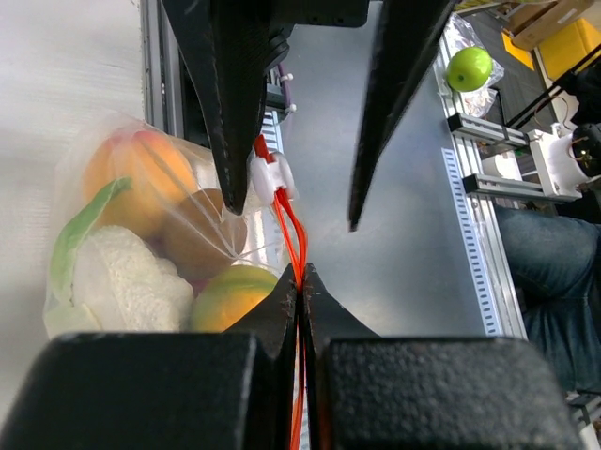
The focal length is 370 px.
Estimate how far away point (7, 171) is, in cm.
28.8
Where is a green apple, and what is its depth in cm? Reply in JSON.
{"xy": [470, 66], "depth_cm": 67.8}
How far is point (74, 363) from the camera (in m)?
0.03
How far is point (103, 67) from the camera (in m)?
0.35
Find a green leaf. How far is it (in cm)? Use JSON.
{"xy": [76, 230], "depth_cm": 23.1}
